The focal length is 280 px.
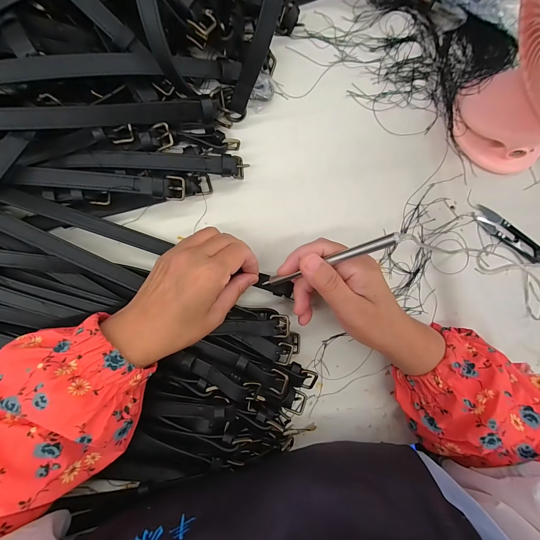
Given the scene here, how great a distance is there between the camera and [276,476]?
0.676 ft

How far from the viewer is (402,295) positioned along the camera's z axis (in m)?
0.31

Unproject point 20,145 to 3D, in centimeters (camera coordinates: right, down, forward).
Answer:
(-20.6, -10.1, 23.0)

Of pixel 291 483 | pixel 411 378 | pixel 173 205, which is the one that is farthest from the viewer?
pixel 173 205

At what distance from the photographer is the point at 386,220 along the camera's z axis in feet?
1.02

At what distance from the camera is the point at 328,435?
299 millimetres

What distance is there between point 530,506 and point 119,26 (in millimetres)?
481

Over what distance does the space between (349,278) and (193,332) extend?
0.14 m

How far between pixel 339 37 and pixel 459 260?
0.889 ft

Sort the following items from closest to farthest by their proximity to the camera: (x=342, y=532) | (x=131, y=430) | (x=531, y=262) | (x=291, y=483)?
(x=342, y=532) → (x=291, y=483) → (x=131, y=430) → (x=531, y=262)

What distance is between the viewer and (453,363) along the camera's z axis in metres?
0.24

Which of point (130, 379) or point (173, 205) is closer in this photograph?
point (130, 379)

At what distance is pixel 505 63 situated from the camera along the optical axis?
31.9 centimetres

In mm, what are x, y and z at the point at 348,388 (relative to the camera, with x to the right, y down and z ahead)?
(87, 133, 305)

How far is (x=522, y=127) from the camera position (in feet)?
0.92

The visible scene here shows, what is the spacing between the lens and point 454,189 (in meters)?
0.31

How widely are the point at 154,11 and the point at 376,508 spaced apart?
0.38 metres

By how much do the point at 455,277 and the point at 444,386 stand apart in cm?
12.5

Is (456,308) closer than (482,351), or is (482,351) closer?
(482,351)

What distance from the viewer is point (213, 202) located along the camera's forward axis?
29.1 cm

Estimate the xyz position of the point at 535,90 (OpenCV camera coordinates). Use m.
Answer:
(0.243, -0.164, 0.262)

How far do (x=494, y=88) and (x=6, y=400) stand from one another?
0.50m

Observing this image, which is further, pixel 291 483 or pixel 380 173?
pixel 380 173
